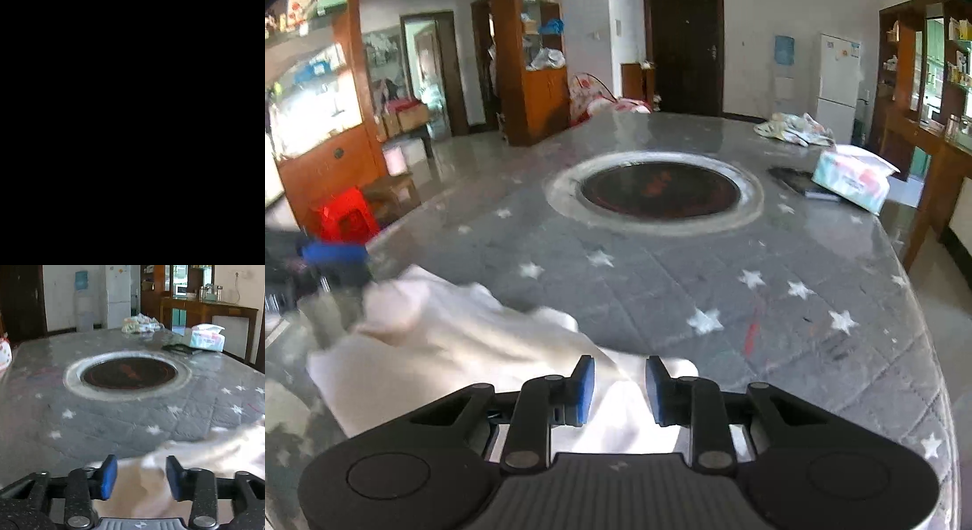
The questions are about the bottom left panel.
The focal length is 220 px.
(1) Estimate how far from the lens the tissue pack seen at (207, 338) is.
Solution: 647 mm
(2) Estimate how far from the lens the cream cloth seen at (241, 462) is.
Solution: 216 mm
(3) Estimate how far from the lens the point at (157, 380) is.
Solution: 477 mm
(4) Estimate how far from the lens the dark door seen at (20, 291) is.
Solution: 3498 mm
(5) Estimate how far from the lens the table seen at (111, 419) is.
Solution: 342 mm
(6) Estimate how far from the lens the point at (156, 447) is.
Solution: 282 mm
